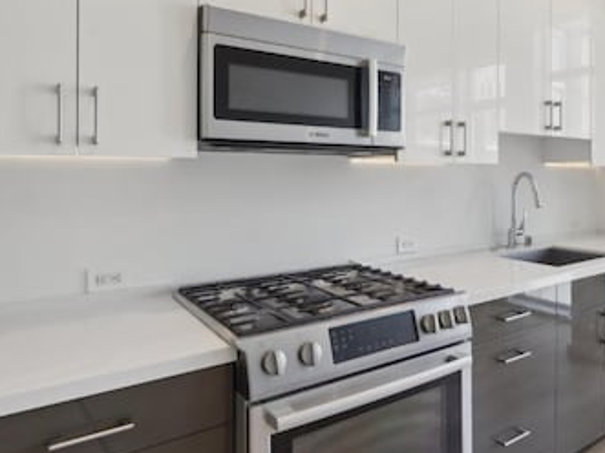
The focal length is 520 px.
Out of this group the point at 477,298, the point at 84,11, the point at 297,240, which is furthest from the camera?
the point at 297,240

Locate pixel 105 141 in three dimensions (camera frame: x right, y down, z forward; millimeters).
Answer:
(-548, -247, 1577)

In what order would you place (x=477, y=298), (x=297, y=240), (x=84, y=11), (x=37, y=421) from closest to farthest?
(x=37, y=421) < (x=84, y=11) < (x=477, y=298) < (x=297, y=240)

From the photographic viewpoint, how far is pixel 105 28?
1.55 m

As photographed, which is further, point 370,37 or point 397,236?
point 397,236

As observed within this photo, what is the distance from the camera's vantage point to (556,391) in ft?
7.07

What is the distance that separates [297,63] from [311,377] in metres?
1.03

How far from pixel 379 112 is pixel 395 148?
0.17m

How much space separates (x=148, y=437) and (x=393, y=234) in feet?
4.84

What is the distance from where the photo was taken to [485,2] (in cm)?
230

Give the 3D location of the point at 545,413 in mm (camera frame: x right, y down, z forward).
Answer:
(1023, 782, 2117)

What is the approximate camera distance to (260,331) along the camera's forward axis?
142 centimetres

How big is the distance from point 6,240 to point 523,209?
8.29 ft

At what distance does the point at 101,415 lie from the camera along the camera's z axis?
1266 millimetres

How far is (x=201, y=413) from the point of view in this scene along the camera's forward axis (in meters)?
1.38

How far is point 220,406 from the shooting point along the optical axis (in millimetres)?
1398

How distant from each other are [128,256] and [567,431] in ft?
6.39

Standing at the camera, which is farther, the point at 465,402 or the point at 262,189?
the point at 262,189

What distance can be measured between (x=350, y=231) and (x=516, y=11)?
1.37 meters

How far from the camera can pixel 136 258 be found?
6.33 feet

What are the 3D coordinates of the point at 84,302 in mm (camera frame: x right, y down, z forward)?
(-690, 240, 1849)

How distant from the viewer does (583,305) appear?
7.42 ft

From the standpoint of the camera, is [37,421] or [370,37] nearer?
[37,421]
